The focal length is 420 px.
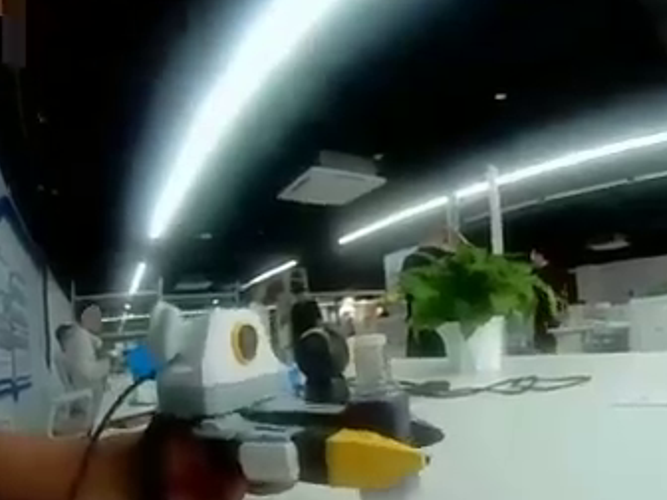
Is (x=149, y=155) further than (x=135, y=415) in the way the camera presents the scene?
Yes

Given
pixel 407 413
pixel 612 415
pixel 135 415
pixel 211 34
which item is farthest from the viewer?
pixel 211 34

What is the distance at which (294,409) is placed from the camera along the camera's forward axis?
26.2 cm

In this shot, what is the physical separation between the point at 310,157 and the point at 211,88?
147.4 cm

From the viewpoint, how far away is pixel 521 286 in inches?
34.97

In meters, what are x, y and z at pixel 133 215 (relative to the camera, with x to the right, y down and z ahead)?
(-2.495, -0.523, 4.761)

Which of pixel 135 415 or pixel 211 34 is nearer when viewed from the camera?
pixel 135 415

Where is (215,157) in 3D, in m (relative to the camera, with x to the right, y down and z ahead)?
(-1.216, -0.933, 4.030)

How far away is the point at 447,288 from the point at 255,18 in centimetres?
226.6

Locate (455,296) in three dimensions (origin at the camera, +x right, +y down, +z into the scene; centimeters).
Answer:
(27.6, 10.5, 91.9)

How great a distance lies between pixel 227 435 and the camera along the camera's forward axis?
21.9 cm

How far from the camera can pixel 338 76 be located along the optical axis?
9.926 feet

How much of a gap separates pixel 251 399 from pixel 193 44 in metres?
2.847

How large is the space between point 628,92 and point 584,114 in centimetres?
49.8

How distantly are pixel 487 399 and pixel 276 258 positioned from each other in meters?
5.262

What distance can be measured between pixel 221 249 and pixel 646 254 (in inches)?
235.00

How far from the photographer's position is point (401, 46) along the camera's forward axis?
2.690 m

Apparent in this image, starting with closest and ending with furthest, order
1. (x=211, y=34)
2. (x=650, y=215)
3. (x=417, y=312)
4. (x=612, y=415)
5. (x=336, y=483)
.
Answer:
1. (x=336, y=483)
2. (x=612, y=415)
3. (x=417, y=312)
4. (x=211, y=34)
5. (x=650, y=215)

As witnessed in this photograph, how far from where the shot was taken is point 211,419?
0.235 meters

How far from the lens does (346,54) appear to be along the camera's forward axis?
278.3 centimetres

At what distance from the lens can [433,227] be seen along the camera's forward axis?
211.35 inches

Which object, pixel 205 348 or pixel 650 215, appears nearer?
pixel 205 348

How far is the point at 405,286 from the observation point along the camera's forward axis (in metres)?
0.983
